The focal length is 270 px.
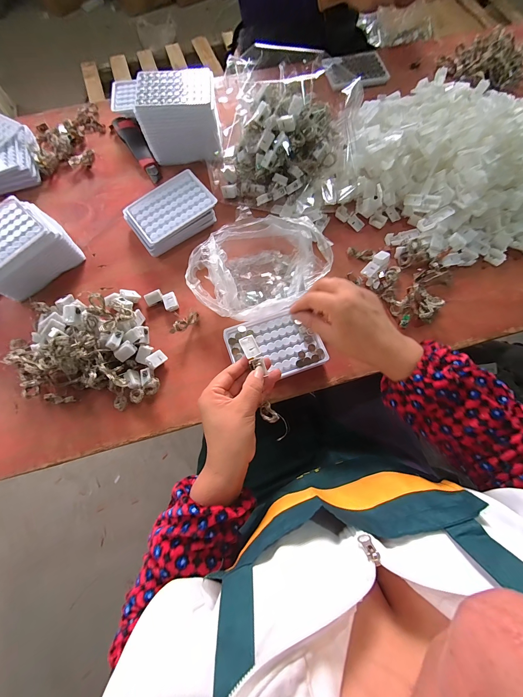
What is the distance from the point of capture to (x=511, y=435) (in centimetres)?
28.1

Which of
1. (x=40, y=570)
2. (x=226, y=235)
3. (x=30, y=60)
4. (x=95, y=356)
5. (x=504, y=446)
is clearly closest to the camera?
(x=504, y=446)

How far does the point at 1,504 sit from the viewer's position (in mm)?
793

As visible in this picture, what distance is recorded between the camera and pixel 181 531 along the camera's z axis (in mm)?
277

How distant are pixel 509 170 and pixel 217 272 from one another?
1.629 feet

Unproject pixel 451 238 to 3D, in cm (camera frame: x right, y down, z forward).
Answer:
(31.4, -18.2, 45.3)

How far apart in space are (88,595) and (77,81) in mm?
2584

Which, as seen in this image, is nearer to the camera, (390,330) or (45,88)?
(390,330)

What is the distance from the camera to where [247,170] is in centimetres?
47.9

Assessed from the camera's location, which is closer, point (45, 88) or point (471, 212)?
point (471, 212)

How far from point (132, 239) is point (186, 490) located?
1.367 feet

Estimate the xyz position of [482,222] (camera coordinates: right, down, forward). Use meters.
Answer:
(0.375, -0.215, 0.465)

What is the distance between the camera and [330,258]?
41.6 cm

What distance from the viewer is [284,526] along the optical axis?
25.3 cm

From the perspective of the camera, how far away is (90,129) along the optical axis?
0.563 metres

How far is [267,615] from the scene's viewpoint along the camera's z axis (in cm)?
20.3

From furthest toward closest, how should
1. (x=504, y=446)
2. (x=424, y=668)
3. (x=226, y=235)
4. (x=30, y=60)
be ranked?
(x=30, y=60), (x=226, y=235), (x=504, y=446), (x=424, y=668)

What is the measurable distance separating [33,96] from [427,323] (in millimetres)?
2599

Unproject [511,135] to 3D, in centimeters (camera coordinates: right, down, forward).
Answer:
(39.3, -33.6, 43.2)

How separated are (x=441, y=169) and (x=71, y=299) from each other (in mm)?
646

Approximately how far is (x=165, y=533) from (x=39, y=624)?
84.0cm

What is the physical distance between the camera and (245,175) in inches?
19.04
